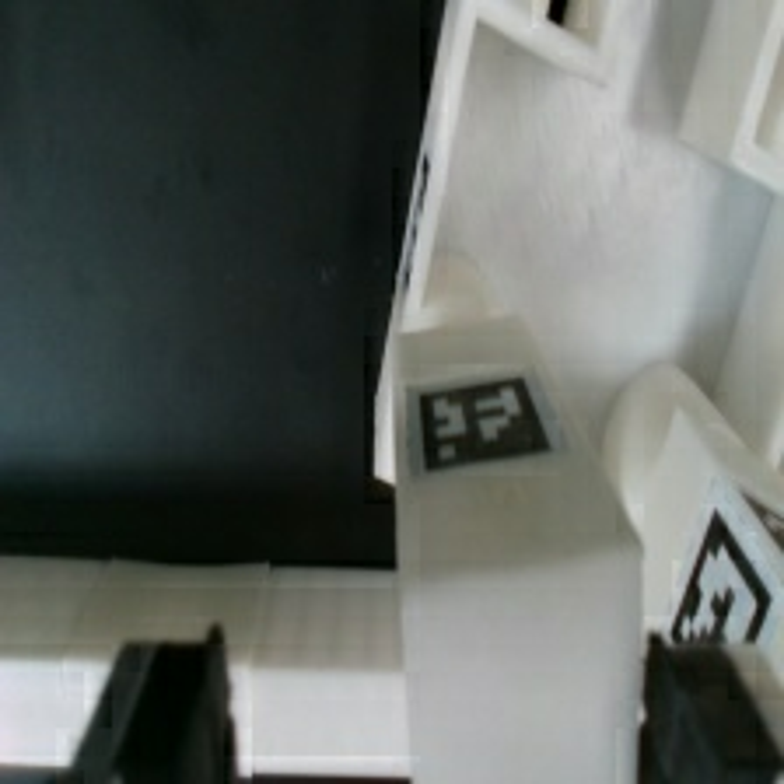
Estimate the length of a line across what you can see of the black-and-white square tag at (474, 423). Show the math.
Actual size ~ 2.0 cm
Opposite edges: (423, 432), (537, 413)
Size in pixels = sqrt((537 - 423)**2 + (432 - 413)**2) = 116 px
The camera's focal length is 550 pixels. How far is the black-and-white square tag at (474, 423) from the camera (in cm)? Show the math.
Distance from the camera = focal length * actual size / size in pixels = 550 * 2.0 / 116 = 9.5 cm
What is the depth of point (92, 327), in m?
0.17
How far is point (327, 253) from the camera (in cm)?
16.2
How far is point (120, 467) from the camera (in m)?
0.17
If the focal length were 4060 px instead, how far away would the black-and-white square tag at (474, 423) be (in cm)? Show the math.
Distance from the camera = focal length * actual size / size in pixels = 4060 * 2.0 / 116 = 70.0 cm
